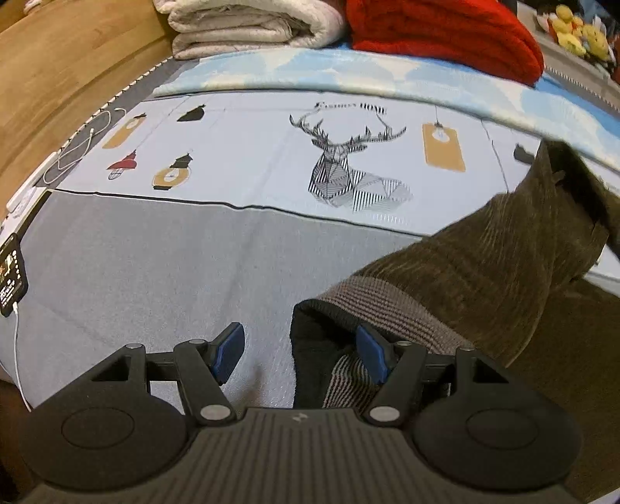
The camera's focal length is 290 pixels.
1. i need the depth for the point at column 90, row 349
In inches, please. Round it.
Approximately 10 in
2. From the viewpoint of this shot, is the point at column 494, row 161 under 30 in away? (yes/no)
Yes
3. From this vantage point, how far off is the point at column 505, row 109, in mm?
Approximately 448 mm
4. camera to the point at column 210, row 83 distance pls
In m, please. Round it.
Approximately 0.56 m
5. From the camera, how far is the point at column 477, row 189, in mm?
Approximately 333 mm
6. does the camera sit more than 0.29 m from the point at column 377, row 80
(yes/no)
Yes
